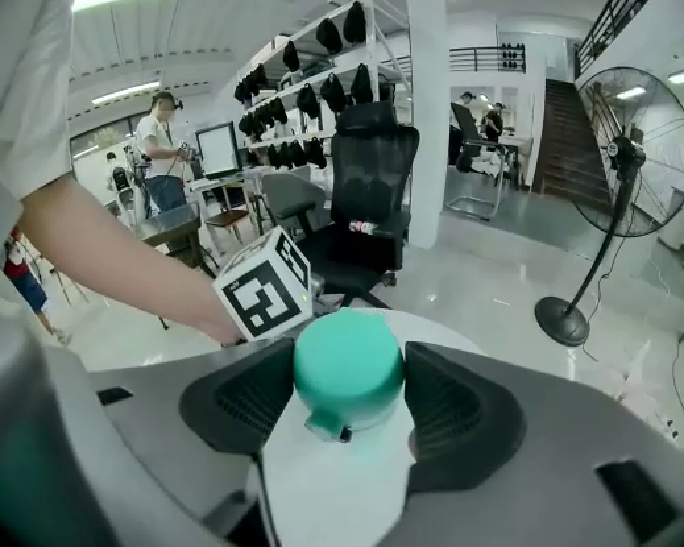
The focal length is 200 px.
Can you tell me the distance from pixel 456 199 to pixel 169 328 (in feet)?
9.622

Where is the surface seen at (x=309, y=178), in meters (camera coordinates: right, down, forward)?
(-0.279, -0.781, 1.527)

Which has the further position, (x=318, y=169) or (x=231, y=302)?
(x=318, y=169)

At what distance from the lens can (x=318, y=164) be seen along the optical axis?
1447 millimetres

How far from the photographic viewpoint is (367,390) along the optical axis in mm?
90

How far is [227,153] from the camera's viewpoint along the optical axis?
1.489m

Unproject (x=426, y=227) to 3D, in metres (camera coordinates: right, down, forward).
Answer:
(0.754, -0.399, 1.663)

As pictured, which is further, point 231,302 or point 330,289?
point 330,289

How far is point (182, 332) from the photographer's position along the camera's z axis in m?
1.264

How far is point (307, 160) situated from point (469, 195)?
1.897 metres

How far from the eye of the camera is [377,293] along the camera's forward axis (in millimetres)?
1398

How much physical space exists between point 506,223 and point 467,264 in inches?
21.18

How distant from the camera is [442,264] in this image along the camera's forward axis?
1.578m

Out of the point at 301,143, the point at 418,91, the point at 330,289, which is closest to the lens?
the point at 330,289

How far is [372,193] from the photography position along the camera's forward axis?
3.310 ft

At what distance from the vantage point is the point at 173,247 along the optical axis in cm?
135.9

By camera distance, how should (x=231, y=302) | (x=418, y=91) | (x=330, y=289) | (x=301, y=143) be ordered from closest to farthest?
(x=231, y=302) < (x=330, y=289) < (x=418, y=91) < (x=301, y=143)

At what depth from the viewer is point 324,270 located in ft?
2.758

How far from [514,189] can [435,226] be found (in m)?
2.008

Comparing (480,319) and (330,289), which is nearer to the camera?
(330,289)

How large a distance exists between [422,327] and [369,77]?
130.7 cm

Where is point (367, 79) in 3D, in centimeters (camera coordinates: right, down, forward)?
(13.9, -109.7, 82.2)

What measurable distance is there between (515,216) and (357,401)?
7.484ft
